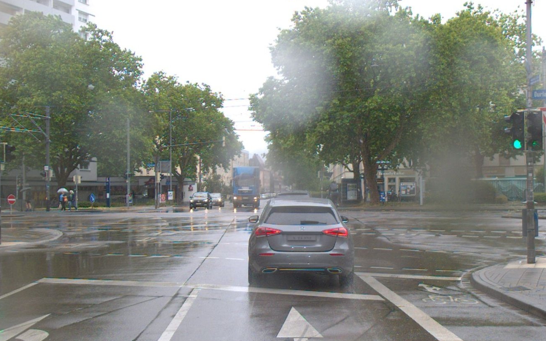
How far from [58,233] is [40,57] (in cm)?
4959

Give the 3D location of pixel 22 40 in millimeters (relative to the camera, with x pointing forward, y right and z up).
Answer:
(77909, -28903, 14350)

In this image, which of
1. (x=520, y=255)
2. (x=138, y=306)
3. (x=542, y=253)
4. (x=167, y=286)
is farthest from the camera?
(x=520, y=255)

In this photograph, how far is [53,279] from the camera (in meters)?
12.5

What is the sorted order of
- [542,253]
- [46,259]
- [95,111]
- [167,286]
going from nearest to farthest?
[167,286]
[542,253]
[46,259]
[95,111]

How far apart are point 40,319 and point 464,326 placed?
5.22 metres

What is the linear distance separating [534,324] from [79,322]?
542cm

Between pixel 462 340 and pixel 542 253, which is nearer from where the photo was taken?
pixel 462 340

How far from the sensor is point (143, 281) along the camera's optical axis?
11.8 meters

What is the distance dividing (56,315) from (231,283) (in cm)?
285

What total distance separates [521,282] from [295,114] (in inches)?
1828

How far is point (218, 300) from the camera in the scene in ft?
32.9

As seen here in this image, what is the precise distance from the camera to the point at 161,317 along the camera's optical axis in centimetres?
823

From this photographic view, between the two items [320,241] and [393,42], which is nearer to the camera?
[320,241]

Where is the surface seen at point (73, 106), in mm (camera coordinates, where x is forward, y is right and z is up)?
(71240, -21031, 6395)

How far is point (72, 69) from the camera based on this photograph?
238 feet

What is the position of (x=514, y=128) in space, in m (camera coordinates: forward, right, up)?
(14.62, 5.29, 0.87)

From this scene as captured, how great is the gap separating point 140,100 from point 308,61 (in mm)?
30850

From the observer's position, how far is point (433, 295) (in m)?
10.0

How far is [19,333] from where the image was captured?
7662 mm

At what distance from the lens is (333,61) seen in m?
54.8

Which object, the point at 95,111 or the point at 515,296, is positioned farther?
the point at 95,111

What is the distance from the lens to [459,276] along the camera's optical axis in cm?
1256
